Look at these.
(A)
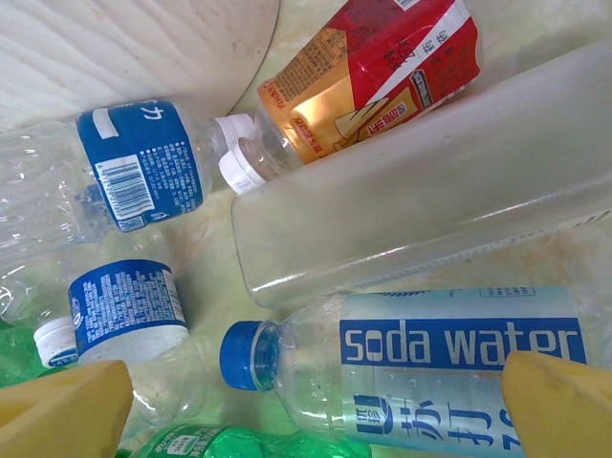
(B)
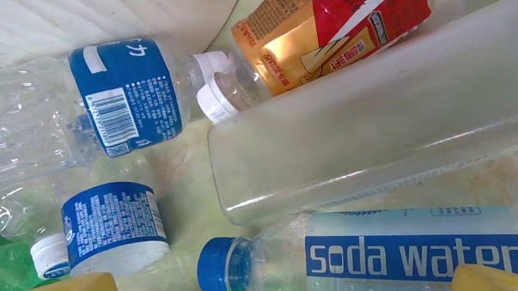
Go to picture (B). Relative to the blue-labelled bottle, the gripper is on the right.
